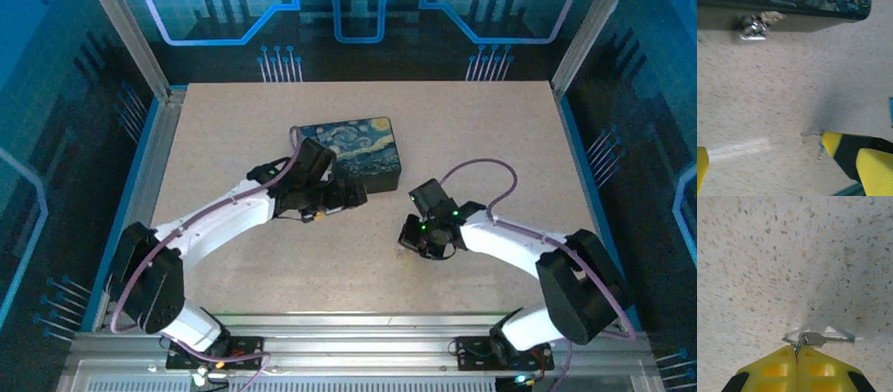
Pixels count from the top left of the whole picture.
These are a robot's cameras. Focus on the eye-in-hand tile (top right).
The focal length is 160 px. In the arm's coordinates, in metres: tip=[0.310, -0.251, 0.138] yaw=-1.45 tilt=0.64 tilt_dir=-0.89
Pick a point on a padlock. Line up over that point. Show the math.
Padlock: pixel (756, 26)
Where the gripper would land: (729, 112)
Offset right in the picture ≈ 0.015 m
Offset up in the picture ≈ 0.092 m
Picture right, in the arm's axes = (cos(yaw), sin(yaw)) = (cos(-1.45), sin(-1.45)) = (0.121, -0.993)
Picture up, in the arm's axes = (-sin(yaw), cos(yaw)) = (0.993, 0.121)
Move = offset right * picture right + offset up * picture up = 0.015 * (0.121, -0.993) + 0.092 * (0.993, 0.121) = (0.093, -0.004) m
Goal = tip + move = (0.310, -0.251) + (0.093, -0.004) = (0.403, -0.255) m
Distance to move = sqrt(0.093^2 + (-0.004)^2) = 0.093 m
Lined up already (within 0.02 m)? 0.093 >= 0.02, so no
